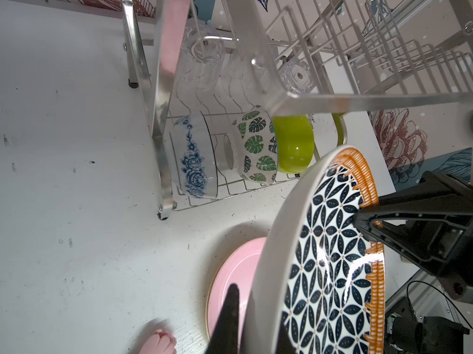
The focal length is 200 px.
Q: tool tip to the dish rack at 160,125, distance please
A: 164 millimetres.
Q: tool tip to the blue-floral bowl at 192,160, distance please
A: 168 millimetres.
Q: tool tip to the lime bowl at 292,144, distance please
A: 261 millimetres.
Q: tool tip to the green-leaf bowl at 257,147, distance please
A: 208 millimetres.
